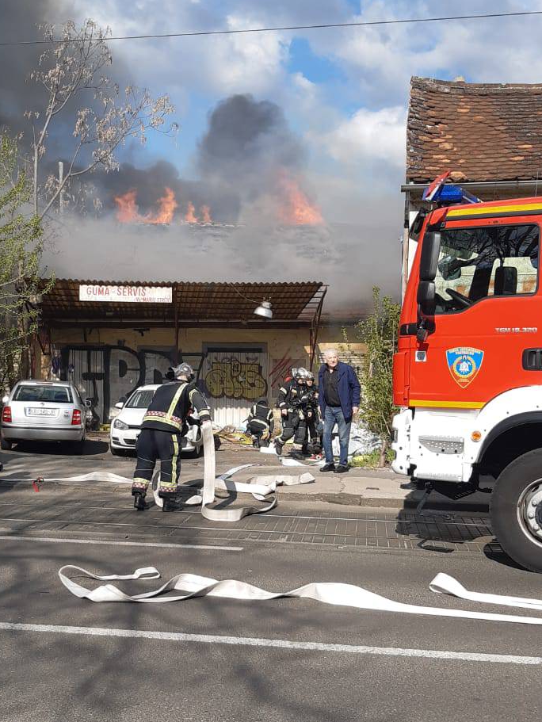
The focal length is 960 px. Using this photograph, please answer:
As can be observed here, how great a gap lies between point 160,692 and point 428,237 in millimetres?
4470

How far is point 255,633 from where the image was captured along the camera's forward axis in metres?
5.31

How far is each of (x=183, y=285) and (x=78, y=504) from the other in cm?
1071

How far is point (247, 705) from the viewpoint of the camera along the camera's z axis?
417 cm

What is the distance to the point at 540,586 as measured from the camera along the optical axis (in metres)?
6.79

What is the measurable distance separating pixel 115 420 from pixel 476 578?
10.5 meters

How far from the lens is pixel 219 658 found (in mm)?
4819

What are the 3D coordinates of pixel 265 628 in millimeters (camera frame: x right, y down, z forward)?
(-30, 1522, 5435)

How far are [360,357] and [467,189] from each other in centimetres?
703

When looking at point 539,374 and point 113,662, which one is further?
point 539,374

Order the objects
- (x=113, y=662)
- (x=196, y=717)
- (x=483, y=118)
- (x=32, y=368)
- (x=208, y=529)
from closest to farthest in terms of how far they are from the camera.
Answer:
(x=196, y=717), (x=113, y=662), (x=208, y=529), (x=483, y=118), (x=32, y=368)

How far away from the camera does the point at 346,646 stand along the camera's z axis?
202 inches

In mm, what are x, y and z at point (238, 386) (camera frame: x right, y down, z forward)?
(-791, 610, 22858)

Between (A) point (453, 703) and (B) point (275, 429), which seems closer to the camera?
(A) point (453, 703)

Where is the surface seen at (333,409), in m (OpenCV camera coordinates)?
(0.92, 0.73, 14.51)

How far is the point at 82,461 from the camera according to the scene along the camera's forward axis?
51.5 ft

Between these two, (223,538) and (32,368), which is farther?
(32,368)

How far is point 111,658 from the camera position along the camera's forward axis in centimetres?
477

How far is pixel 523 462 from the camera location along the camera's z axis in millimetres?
7229

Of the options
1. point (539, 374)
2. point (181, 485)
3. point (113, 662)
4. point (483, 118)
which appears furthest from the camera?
point (483, 118)

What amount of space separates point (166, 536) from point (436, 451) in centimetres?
258

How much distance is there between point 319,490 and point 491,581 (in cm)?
517

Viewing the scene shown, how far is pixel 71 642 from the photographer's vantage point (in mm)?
5035
